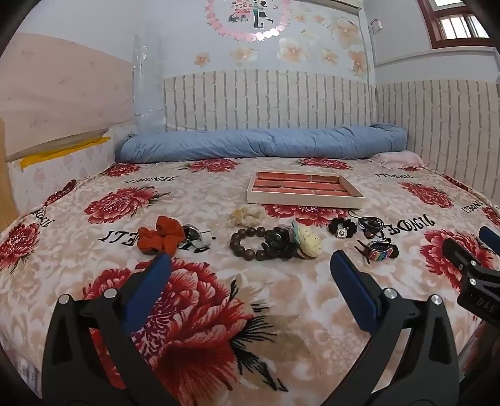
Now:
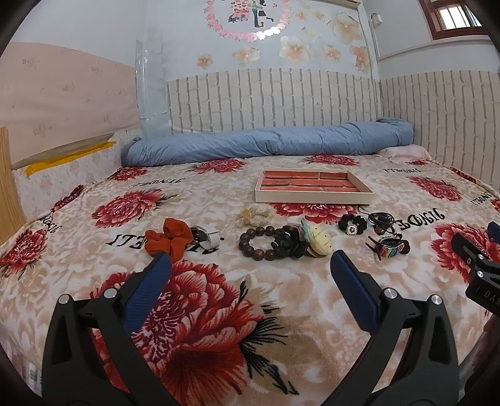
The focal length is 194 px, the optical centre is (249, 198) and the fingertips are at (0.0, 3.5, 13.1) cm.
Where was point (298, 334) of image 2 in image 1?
[286, 332]
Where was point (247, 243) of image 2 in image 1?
[238, 243]
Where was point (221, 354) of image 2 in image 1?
[211, 350]
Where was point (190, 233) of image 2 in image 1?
[182, 231]
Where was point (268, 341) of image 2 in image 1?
[257, 339]
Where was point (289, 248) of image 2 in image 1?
[279, 249]
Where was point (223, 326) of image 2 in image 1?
[214, 323]
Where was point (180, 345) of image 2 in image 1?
[172, 342]
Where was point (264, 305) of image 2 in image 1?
[254, 304]
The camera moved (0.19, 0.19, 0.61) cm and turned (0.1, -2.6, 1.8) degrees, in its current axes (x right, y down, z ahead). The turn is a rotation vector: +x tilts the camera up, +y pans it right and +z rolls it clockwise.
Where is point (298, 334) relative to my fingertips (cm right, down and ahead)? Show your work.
Same point in image 1: (286, 332)
Lens distortion: too large to triangulate
Depth ≈ 16.8 cm
Right of the camera ≈ 5.3 cm
Down from the camera ≈ 14.8 cm
Offset = (right, down, depth) - fingertips = (5.3, 14.8, 16.8) - (0.0, 3.5, 13.1) = (5.3, 11.3, 3.7) cm
Would the fingertips close on that exact spot? no
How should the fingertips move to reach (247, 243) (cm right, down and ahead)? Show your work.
Same point in image 1: (238, 243)
Lens distortion: small
Without the rotation = (238, 243) rotated by (-0.1, 2.6, -1.8) degrees = (248, 243)
Disparity in x = 248 - 247 = 1 px, too small to triangulate
Depth ≈ 33.3 cm
Right of the camera ≈ -0.5 cm
Down from the camera ≈ 7.8 cm
Offset = (right, down, depth) - fingertips = (-0.5, 7.8, 33.3) - (0.0, 3.5, 13.1) = (-0.5, 4.3, 20.2) cm
Would the fingertips close on that exact spot? no
